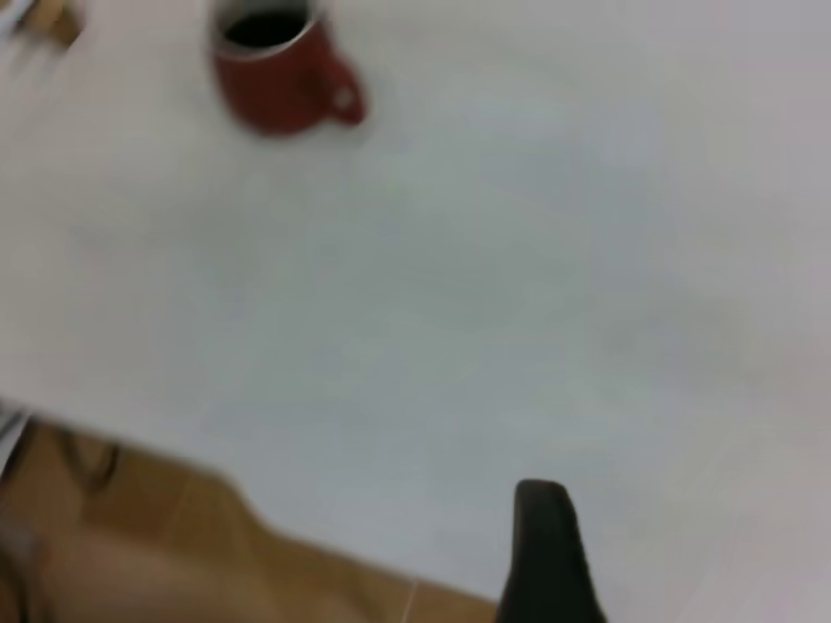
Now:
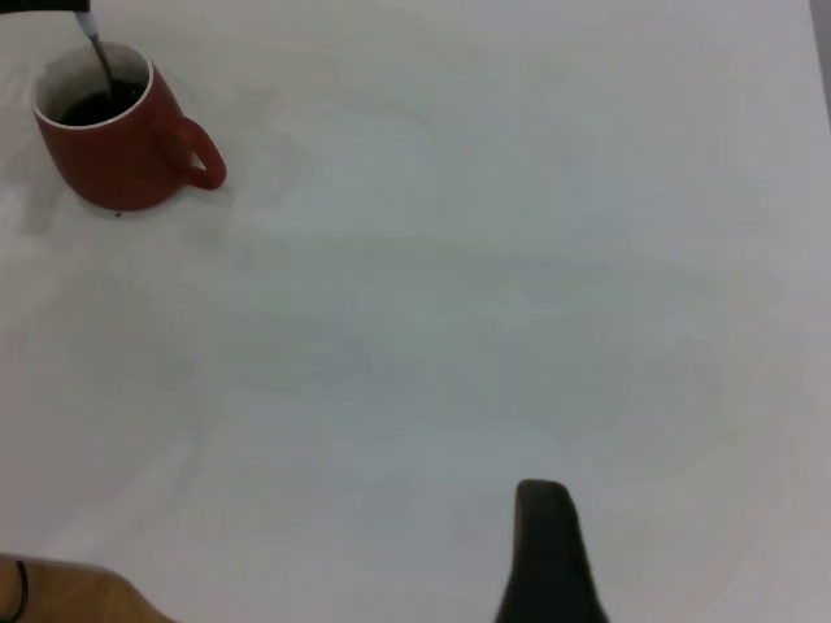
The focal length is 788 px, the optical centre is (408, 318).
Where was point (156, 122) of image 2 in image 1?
[308, 59]
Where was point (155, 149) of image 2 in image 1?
[305, 82]
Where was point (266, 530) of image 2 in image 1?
[356, 455]
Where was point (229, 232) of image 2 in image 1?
[360, 170]
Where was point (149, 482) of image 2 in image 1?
[260, 392]
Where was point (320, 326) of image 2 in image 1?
[431, 276]
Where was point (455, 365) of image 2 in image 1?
[552, 336]
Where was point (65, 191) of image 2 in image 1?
[216, 105]
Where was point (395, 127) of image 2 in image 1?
[535, 88]
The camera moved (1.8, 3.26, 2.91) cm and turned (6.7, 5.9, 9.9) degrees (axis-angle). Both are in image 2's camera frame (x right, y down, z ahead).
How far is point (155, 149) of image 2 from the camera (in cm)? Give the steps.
In image 1: (305, 82)
Lens distortion: small
Without the rotation = (305, 82) rotated by (-6.7, -5.9, -9.9) degrees = (194, 203)
Parallax in y = 203 - 149 = 54 px
Pixels from centre = 203 - 318 = -115 px
Depth = (focal length * move down - pixels from centre * move ahead) / parallax = (788 * 3.26 - (-115) * 2.91) / 54 = (2568.88 - (-334.65)) / 54 = 2903.53 / 54 = 53.8 cm
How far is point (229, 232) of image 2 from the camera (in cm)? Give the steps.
In image 1: (360, 170)
Lens distortion: small
Without the rotation = (360, 170) rotated by (-6.7, -5.9, -9.9) degrees = (262, 279)
Parallax in y = 279 - 232 = 47 px
Pixels from centre = 279 - 318 = -39 px
Depth = (focal length * move down - pixels from centre * move ahead) / parallax = (788 * 3.26 - (-39) * 2.91) / 47 = (2568.88 - (-113.49)) / 47 = 2682.37 / 47 = 57.1 cm
